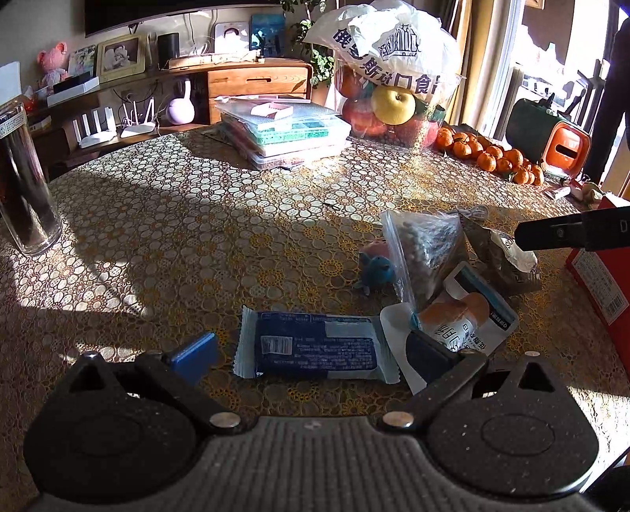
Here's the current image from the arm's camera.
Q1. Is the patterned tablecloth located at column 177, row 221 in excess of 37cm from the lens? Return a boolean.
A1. False

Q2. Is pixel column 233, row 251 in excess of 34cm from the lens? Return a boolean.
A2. False

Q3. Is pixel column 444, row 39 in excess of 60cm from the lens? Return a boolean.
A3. False

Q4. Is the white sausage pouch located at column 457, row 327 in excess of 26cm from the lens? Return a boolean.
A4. False

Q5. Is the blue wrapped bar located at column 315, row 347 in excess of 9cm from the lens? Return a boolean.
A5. True

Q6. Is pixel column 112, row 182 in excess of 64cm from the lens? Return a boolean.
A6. False

